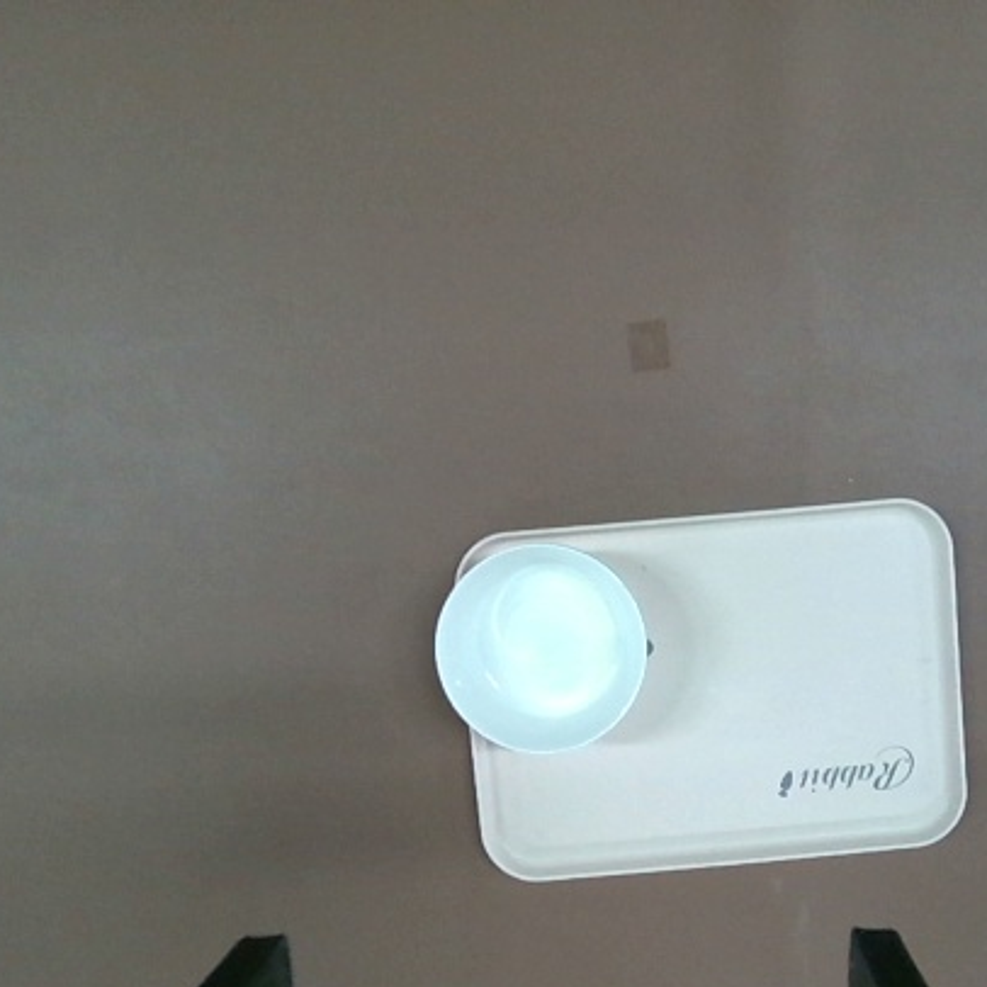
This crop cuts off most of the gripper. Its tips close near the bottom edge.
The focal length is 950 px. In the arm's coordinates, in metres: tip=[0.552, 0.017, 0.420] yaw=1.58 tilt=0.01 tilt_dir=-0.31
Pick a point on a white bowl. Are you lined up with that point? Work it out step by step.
White bowl: pixel (543, 645)
Going straight down, the gripper lands at: (620, 634)
Error right in the picture ≈ -0.046 m
Error up in the picture ≈ -0.007 m
Picture right, in the arm's axes = (cos(yaw), sin(yaw)) = (cos(1.58), sin(1.58)) = (-0.009, 1.000)
Picture up, in the arm's axes = (-sin(yaw), cos(yaw)) = (-1.000, -0.009)
Move = error right · picture right + error up · picture up = -0.046 · (-0.009, 1.000) + (-0.007) · (-1.000, -0.009) = (0.007, -0.046) m
Target = tip + move = (0.552, 0.017) + (0.007, -0.046) = (0.559, -0.029) m
Length of the move = √(0.007² + (-0.046)²) = 0.047 m
Lined up (within 0.02 m)? 0.047 ≥ 0.02, so no
